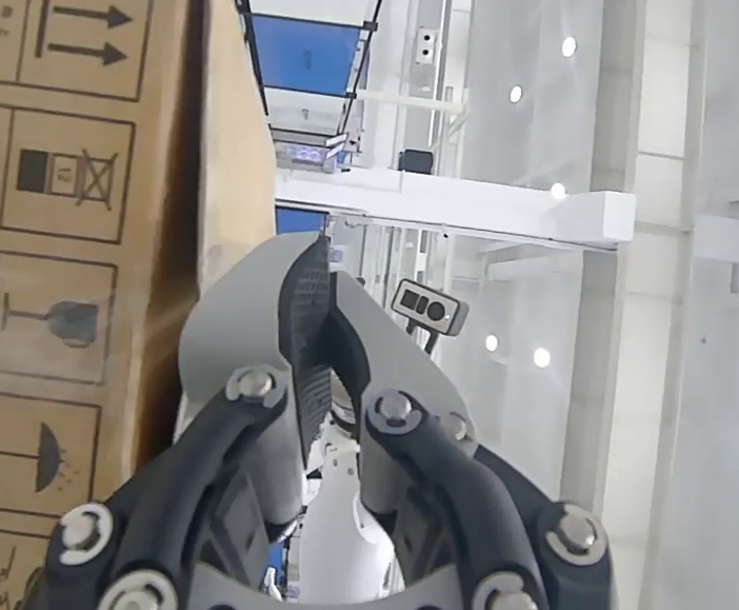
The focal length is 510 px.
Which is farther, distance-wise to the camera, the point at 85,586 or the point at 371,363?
the point at 371,363

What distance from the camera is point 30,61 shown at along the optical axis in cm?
10.3

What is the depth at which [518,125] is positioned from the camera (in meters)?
8.159

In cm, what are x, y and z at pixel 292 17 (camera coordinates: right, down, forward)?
(-59.6, -224.6, 374.2)

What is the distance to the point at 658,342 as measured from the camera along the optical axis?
7239mm

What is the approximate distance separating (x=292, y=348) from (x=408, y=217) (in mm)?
7458

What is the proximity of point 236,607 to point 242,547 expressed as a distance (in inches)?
0.56

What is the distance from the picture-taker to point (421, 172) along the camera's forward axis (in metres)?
7.812

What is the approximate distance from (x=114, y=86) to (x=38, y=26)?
21 millimetres

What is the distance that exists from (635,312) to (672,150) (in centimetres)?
237.1

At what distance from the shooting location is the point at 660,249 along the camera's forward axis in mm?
7279

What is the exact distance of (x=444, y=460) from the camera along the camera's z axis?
7.9 centimetres

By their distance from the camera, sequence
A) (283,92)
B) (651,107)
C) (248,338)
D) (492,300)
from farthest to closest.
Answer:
1. (492,300)
2. (651,107)
3. (283,92)
4. (248,338)

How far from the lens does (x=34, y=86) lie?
0.104 m

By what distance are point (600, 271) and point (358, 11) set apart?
5.890 meters

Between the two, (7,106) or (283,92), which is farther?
(283,92)

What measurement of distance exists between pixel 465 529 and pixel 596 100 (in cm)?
908.1

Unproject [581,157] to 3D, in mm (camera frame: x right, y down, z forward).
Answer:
(3319, -2321, 8029)

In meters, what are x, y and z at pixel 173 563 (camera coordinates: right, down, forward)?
(-0.025, 0.033, 0.063)

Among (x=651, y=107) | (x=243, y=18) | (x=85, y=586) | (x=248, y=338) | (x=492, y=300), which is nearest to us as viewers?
(x=85, y=586)

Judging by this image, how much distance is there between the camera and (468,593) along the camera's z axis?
0.065 m

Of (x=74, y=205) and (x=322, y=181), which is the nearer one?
(x=74, y=205)

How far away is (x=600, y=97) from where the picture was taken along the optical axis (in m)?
7.913
